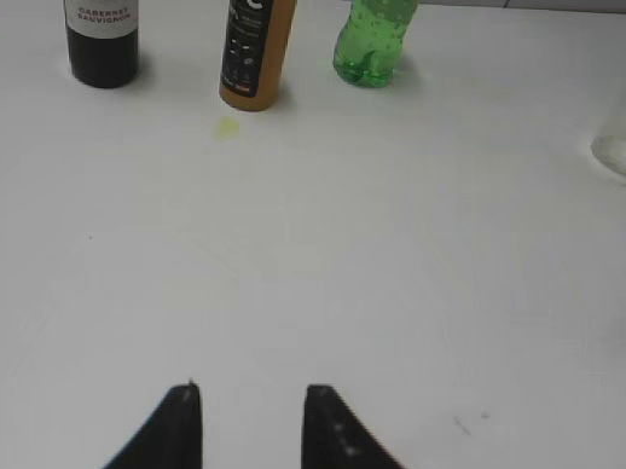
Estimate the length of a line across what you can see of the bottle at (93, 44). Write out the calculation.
True size ≈ 5.7 cm
Endpoints: (68, 44), (137, 44)
Apparent size = 137 - 68 = 69 px
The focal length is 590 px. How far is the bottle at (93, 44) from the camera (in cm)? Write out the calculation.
Distance = focal length · true size / apparent size = 590 · 5.7 / 69 = 48.7 cm
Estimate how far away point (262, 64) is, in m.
0.487
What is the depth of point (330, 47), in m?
0.603
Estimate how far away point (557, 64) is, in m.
0.621
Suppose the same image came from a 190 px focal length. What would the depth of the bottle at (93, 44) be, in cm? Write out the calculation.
Distance = focal length · true size / apparent size = 190 · 5.7 / 69 = 15.7 cm
